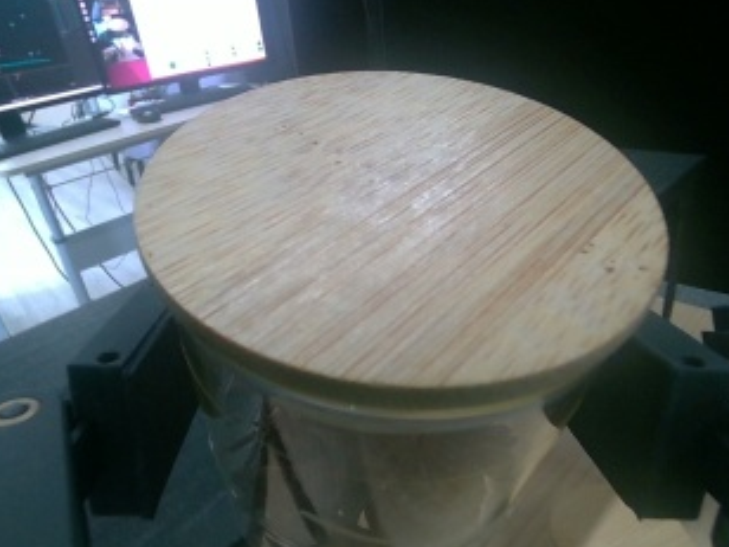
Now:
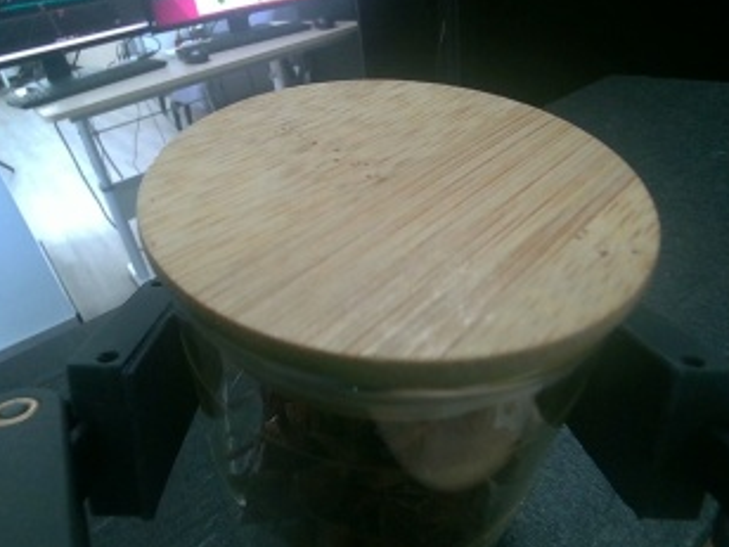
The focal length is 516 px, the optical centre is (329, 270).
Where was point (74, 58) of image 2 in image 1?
[29, 117]
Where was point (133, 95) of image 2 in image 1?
[87, 152]
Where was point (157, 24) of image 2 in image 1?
[111, 87]
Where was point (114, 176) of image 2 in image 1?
[67, 229]
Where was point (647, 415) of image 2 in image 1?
on the gripper
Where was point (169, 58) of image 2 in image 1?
[122, 117]
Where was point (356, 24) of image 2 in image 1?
hidden
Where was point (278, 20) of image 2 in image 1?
[226, 83]
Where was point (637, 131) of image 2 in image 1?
hidden
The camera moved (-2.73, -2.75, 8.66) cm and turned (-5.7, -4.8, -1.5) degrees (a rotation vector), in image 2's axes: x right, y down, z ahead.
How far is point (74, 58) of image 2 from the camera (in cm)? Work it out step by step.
Match in image 1: (29, 117)
Lens distortion: small
Without the rotation = (29, 117) rotated by (5.7, 4.8, 1.5) degrees = (80, 60)
Disparity in x = 80 - 74 = 6 px, too small to triangulate
Depth by eye: about 160.3 cm
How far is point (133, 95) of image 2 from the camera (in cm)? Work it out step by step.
Match in image 1: (87, 152)
Lens distortion: small
Without the rotation = (87, 152) rotated by (5.7, 4.8, 1.5) degrees = (136, 96)
Disparity in x = 136 - 133 = 3 px, too small to triangulate
Depth by eye: about 135.5 cm
